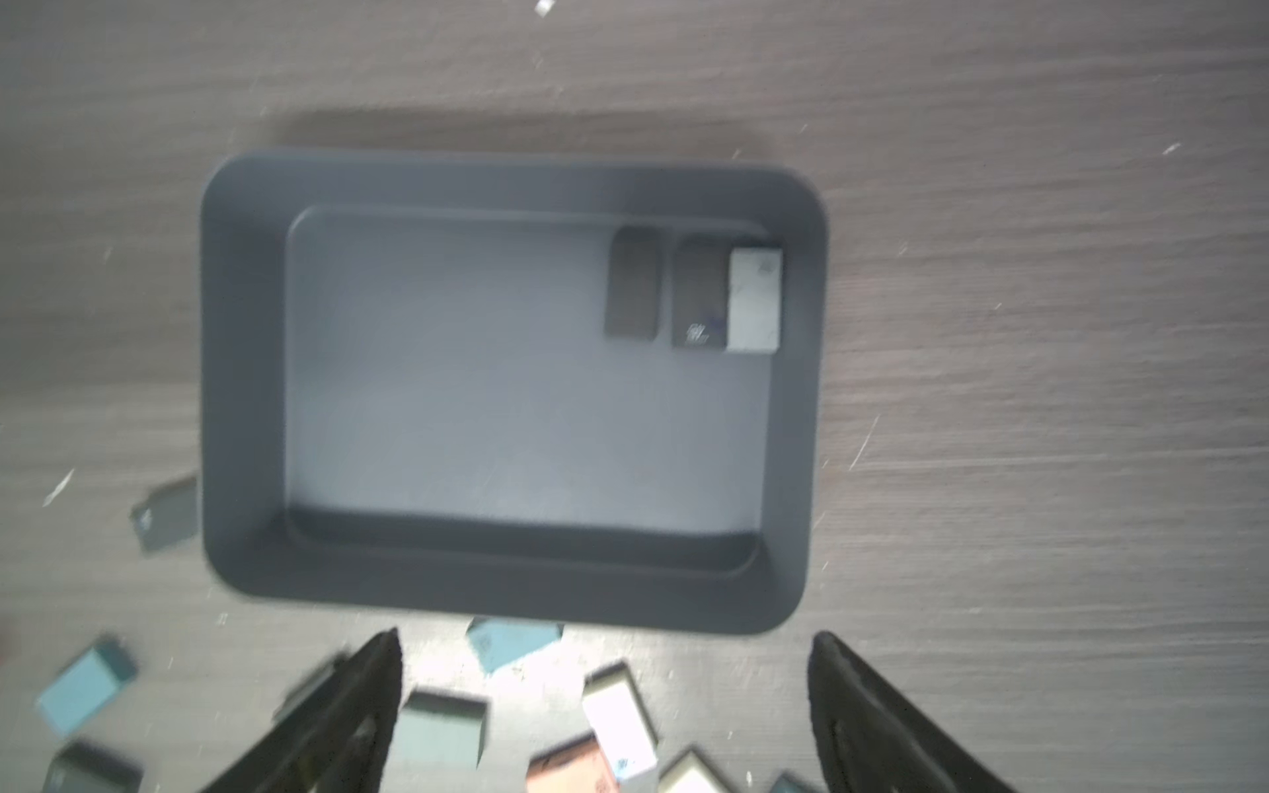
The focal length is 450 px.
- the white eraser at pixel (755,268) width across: 25 mm.
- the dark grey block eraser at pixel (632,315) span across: 26 mm.
